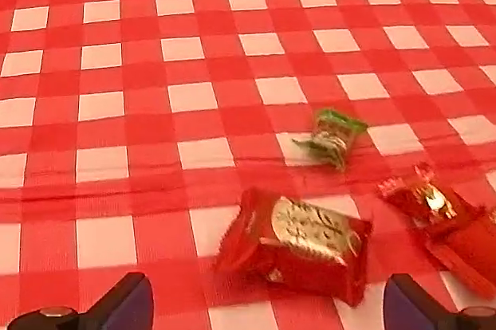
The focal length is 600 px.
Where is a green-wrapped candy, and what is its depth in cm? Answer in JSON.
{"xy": [332, 136], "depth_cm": 31.8}
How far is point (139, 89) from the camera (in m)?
0.359
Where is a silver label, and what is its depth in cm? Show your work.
Location: (298, 244)
Edges: (270, 219), (359, 244)
Apparent size = √((359 − 270)² + (244 − 219)²) = 92 px
True size ≈ 4.1 cm
Distance = focal length × true size ÷ apparent size = 600 × 4.1 ÷ 92 = 26.7 cm
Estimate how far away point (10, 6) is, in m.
0.423
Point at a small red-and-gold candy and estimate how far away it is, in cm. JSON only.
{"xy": [426, 200], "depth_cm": 28.3}
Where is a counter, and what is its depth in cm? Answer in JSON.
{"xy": [143, 83], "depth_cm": 36.5}
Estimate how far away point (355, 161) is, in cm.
32.3
